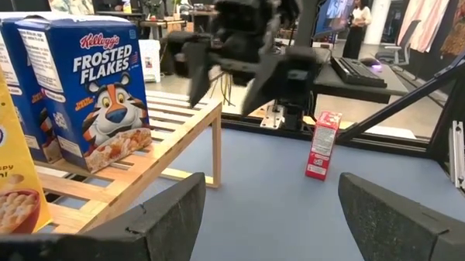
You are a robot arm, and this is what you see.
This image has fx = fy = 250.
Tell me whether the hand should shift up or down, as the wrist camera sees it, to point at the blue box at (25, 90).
up
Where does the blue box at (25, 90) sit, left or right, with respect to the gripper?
left
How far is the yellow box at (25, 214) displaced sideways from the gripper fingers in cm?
left: 14.7 centimetres
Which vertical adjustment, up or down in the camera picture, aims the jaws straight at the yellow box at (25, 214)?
down
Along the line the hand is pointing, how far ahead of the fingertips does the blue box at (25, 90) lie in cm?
10.0 centimetres
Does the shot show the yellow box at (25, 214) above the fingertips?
no
